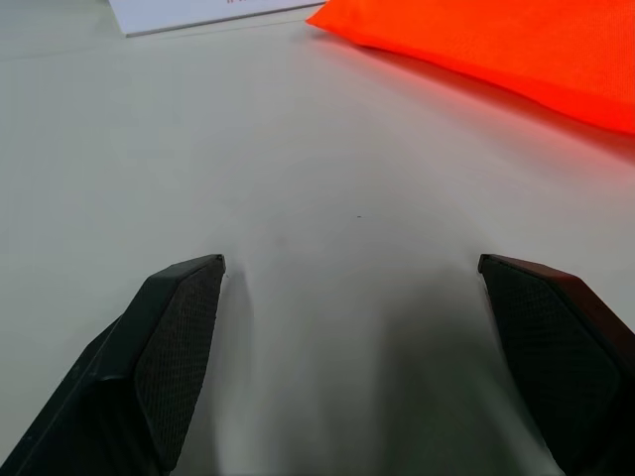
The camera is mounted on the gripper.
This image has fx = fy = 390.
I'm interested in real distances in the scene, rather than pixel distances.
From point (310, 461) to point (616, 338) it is 5.9 cm.
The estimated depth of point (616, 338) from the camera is 6.1 cm.
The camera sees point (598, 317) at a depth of 6.5 cm.
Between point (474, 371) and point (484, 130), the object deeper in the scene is point (484, 130).
